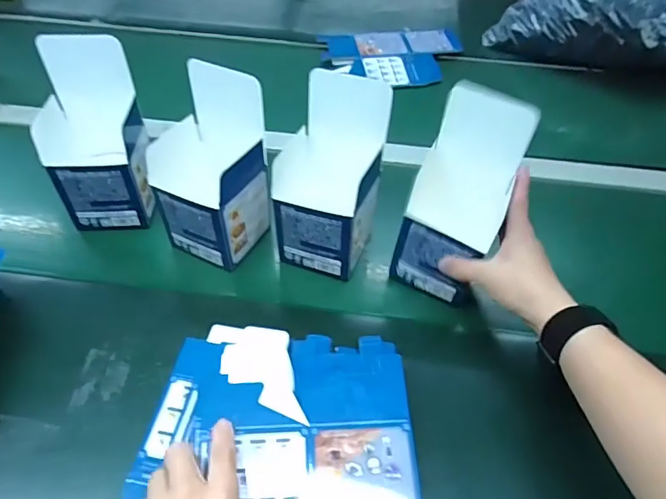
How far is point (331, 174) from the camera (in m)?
0.434
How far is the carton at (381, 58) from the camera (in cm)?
80.8
